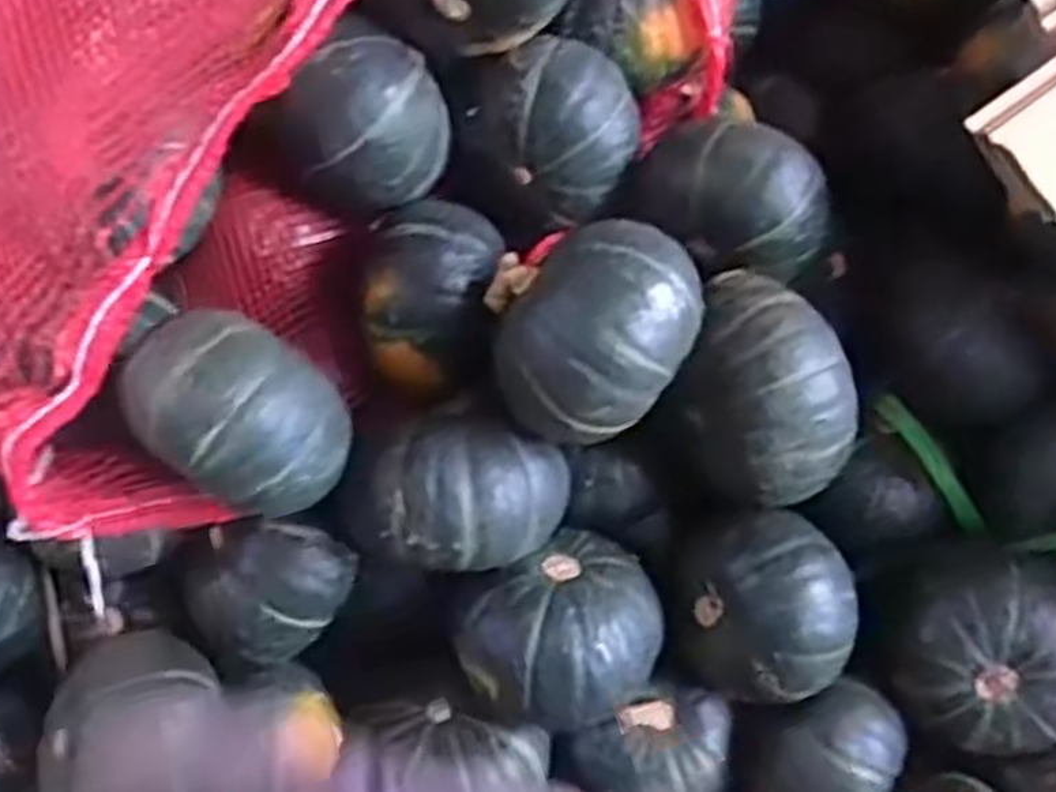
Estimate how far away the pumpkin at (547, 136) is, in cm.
49.2
